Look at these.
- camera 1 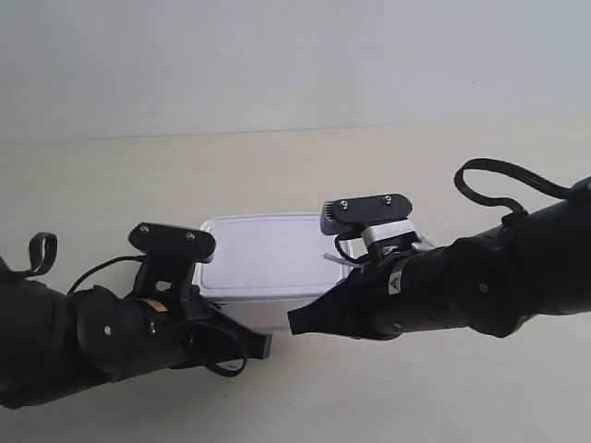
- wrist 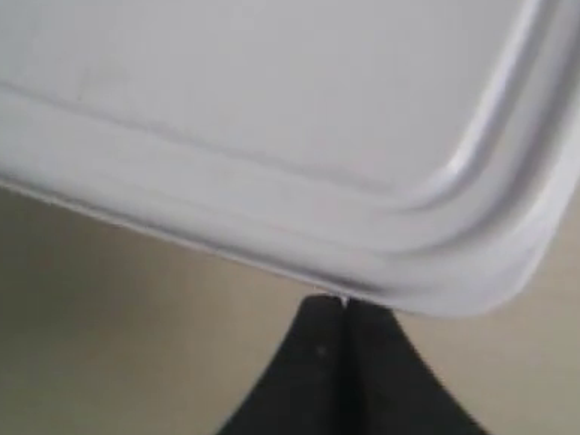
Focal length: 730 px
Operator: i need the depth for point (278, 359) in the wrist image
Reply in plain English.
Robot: Maybe 98 millimetres.
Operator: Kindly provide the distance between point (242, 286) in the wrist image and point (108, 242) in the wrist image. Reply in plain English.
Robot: The distance is about 40 millimetres.
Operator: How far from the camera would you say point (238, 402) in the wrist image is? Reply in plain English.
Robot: It's roughly 186 millimetres from the lens.
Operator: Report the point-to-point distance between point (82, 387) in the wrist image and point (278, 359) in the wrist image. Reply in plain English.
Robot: ~114 millimetres
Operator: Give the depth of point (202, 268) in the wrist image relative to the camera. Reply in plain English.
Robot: I'd estimate 195 millimetres.
